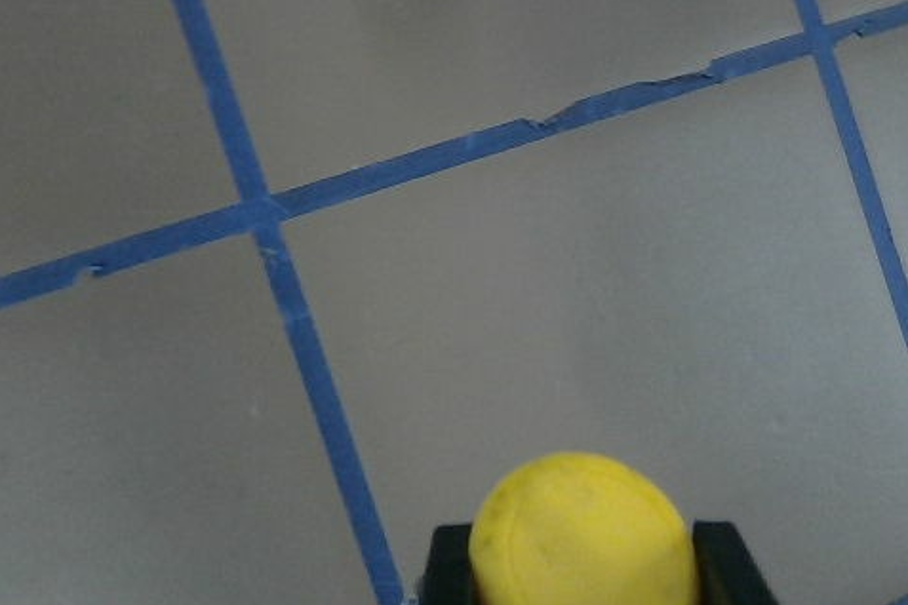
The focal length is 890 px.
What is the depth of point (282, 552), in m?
0.308
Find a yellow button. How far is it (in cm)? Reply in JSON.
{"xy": [583, 564], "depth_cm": 13.9}
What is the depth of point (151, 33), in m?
0.304
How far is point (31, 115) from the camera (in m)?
0.294
